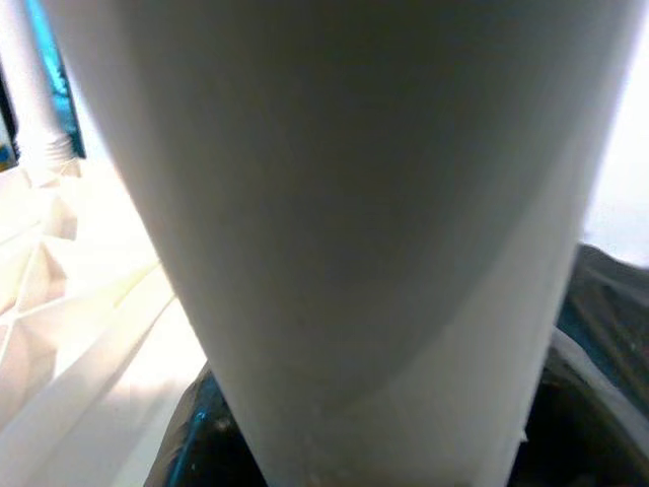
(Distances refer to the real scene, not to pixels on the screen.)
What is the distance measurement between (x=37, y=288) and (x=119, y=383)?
9.3cm

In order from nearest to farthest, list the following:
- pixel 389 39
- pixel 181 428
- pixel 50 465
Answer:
1. pixel 389 39
2. pixel 181 428
3. pixel 50 465

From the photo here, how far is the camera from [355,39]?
39 millimetres

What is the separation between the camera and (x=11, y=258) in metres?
0.281

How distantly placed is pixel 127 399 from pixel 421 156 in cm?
22.6

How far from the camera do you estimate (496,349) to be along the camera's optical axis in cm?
5.6

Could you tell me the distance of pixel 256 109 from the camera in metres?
0.042

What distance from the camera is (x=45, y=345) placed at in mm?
226

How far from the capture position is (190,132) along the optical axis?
0.045 m

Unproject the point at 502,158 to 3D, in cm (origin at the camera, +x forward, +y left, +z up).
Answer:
(4.5, -2.0, 0.9)

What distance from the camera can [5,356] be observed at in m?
0.214

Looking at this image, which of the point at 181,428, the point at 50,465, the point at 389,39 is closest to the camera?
the point at 389,39

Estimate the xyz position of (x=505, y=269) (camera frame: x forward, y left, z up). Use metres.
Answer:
(0.051, -0.023, -0.004)

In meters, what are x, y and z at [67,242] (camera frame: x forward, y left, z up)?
(0.307, 0.194, -0.004)

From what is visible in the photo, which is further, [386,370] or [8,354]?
[8,354]

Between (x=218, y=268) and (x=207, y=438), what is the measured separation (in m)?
0.027

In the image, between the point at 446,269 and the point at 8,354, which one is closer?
the point at 446,269

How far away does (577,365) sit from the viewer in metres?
0.064

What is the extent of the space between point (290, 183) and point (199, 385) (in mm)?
42

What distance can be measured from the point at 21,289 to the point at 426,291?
29.0 centimetres

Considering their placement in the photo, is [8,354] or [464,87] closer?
[464,87]

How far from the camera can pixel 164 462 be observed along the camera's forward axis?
5.8 cm

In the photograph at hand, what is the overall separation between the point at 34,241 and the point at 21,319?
87 millimetres
